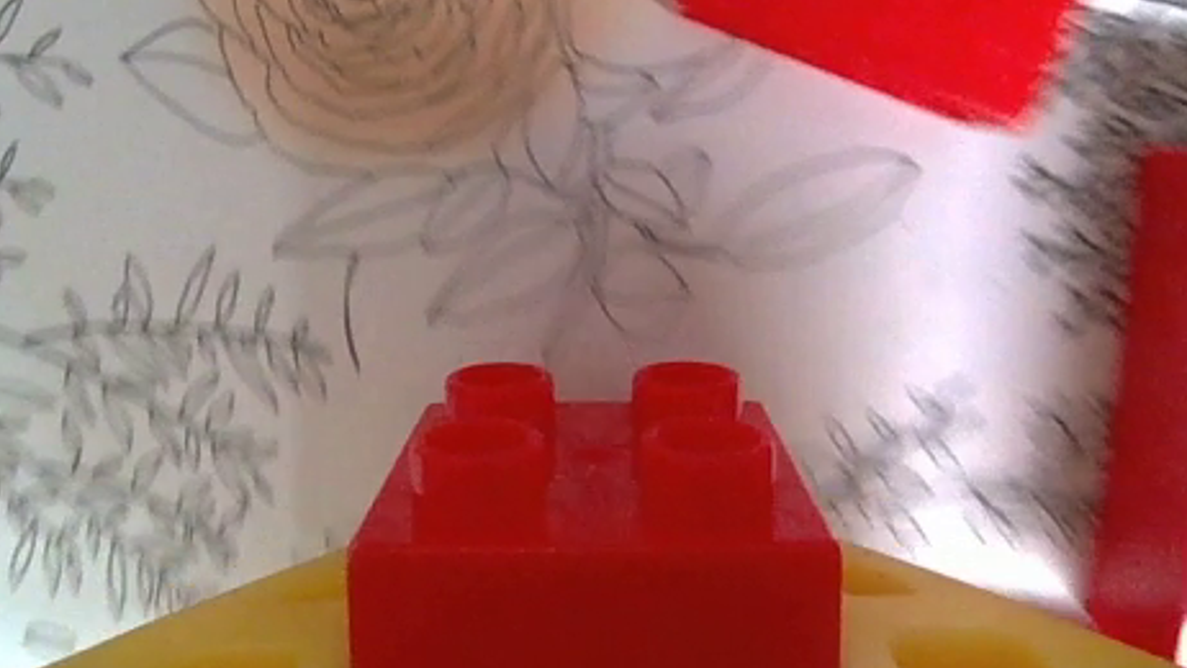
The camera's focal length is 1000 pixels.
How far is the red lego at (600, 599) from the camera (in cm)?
5.9
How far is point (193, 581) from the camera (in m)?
0.109
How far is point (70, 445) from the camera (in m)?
0.108
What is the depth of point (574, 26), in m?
0.098
